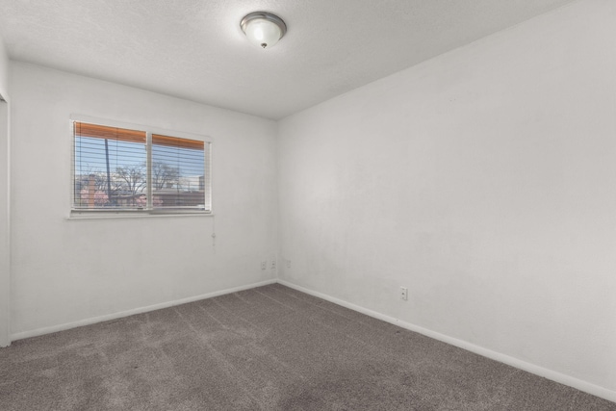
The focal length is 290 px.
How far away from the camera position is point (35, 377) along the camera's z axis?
82.4 inches

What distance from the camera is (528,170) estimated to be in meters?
2.13

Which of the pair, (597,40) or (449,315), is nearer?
(597,40)

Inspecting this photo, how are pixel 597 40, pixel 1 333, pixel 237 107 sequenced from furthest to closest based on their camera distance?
pixel 237 107 → pixel 1 333 → pixel 597 40

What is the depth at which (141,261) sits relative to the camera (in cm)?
333

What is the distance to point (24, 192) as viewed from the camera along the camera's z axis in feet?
8.81

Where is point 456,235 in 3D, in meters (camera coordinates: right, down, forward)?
(1.28, 0.26, 2.53)

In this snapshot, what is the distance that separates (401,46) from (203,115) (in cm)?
252

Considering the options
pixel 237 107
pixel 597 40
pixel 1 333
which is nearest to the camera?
pixel 597 40

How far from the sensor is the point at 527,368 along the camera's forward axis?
2127 mm

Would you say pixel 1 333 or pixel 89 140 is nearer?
pixel 1 333

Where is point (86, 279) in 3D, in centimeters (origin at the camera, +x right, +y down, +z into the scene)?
(-226, 75, 298)

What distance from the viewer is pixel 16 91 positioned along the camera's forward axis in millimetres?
2643

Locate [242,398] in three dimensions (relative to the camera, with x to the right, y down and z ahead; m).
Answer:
(-0.42, 1.22, 1.86)

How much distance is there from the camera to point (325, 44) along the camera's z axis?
2439mm

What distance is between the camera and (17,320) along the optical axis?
2.65 meters

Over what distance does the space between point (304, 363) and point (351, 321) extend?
3.01 ft

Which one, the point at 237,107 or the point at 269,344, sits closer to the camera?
the point at 269,344

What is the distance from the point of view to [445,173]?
2596 mm

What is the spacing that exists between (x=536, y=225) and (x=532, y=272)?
0.34m

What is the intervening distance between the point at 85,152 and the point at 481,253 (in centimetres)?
387

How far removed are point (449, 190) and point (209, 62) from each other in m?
2.46

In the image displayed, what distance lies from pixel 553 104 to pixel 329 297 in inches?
113
